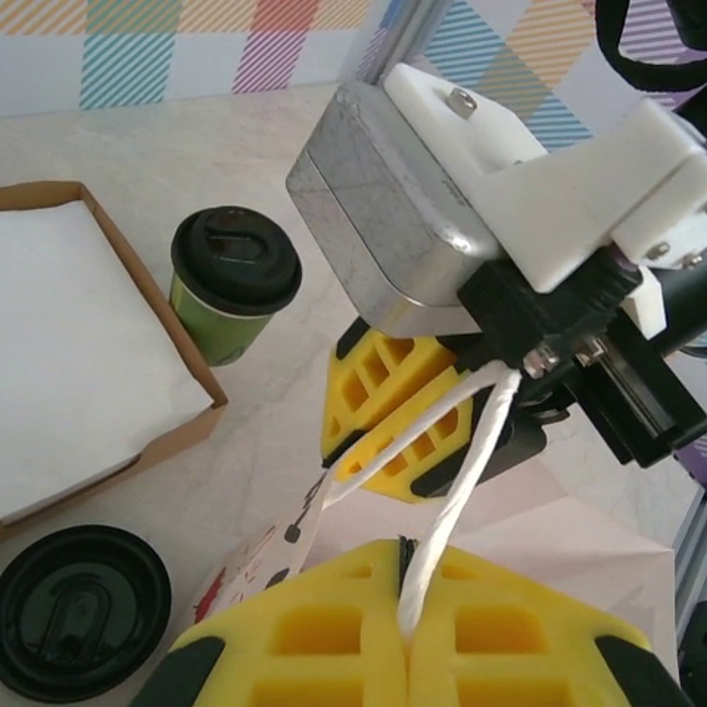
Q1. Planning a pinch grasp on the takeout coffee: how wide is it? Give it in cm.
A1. About 9.5 centimetres

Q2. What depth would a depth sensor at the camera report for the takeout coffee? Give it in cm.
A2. About 37.3 centimetres

